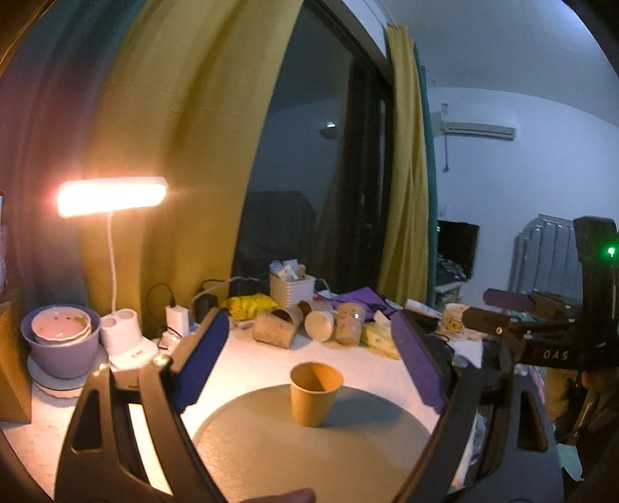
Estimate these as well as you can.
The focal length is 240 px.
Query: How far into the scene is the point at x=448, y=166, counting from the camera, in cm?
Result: 186.2 centimetres or so.
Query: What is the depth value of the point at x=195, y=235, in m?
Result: Approximately 0.453 metres.
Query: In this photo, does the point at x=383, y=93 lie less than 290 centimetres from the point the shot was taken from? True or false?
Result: true
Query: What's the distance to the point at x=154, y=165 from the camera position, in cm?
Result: The point at x=154, y=165 sits about 33.8 centimetres away.
